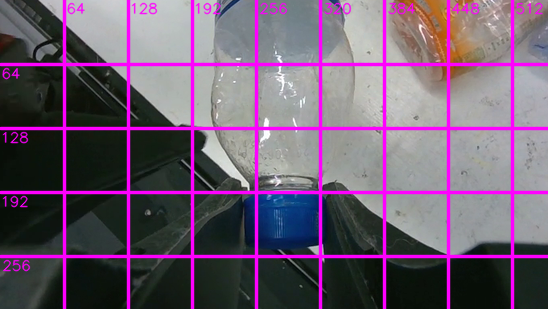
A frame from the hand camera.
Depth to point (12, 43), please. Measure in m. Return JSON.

{"answer_m": 0.141}

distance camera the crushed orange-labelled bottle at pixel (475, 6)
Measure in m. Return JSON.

{"answer_m": 0.312}

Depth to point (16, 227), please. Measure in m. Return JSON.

{"answer_m": 0.124}

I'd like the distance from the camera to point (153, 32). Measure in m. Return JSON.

{"answer_m": 0.487}

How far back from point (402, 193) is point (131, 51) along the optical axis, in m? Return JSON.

{"answer_m": 0.113}

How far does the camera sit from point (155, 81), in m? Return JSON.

{"answer_m": 0.481}

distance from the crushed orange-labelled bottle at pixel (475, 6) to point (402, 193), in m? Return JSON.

{"answer_m": 0.201}

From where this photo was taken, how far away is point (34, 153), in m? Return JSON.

{"answer_m": 0.149}

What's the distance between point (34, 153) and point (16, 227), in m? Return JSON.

{"answer_m": 0.037}

